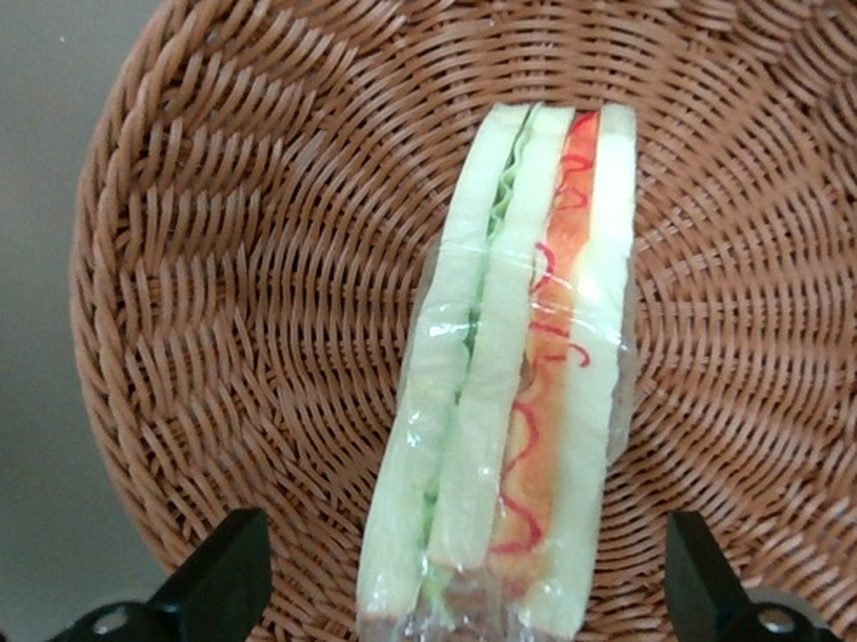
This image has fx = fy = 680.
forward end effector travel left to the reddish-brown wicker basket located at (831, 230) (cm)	8
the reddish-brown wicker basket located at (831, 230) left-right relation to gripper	right
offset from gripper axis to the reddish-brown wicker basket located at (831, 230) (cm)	12 right, 7 up
